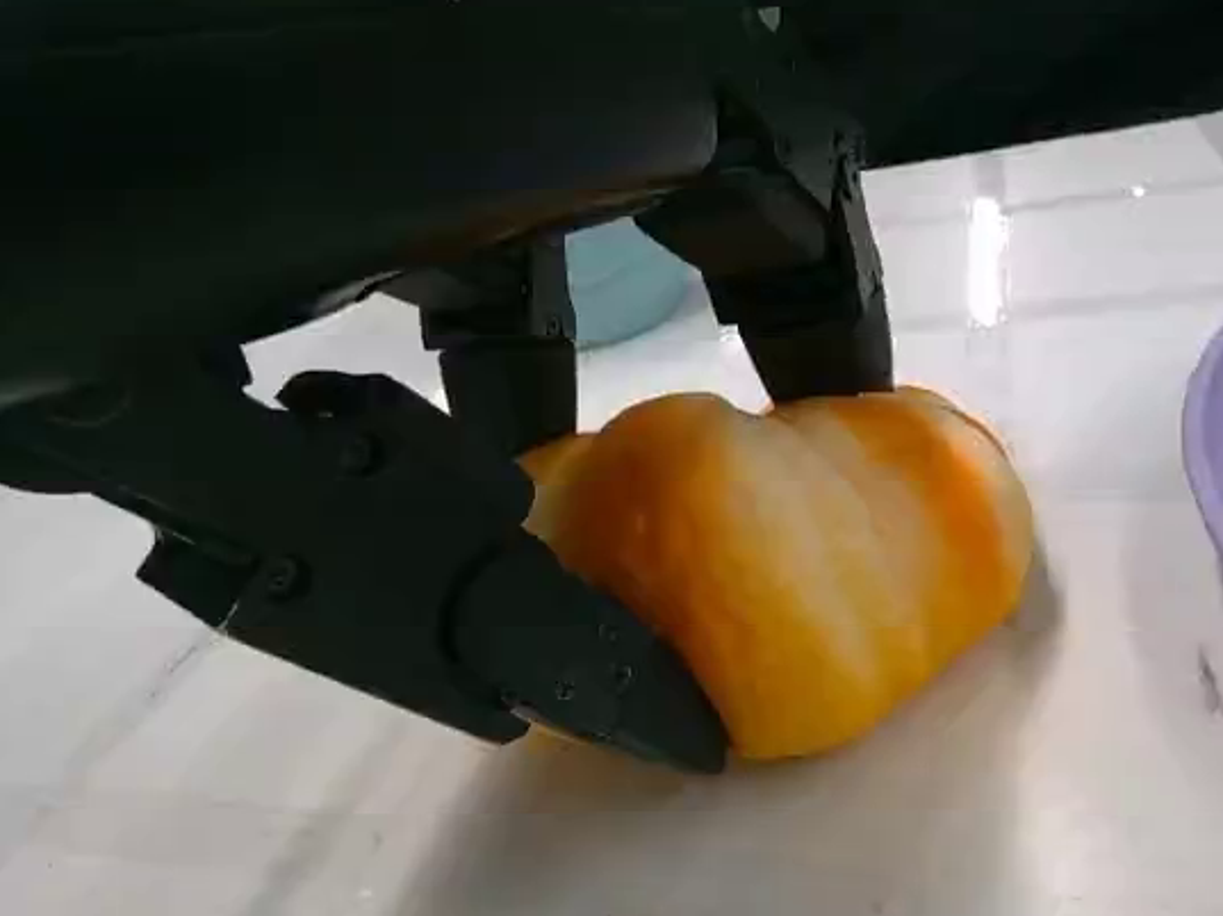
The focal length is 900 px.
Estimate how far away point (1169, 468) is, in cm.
18.5
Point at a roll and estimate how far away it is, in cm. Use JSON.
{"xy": [789, 548], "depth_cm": 12.4}
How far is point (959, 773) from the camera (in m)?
0.13
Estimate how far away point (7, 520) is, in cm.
30.2
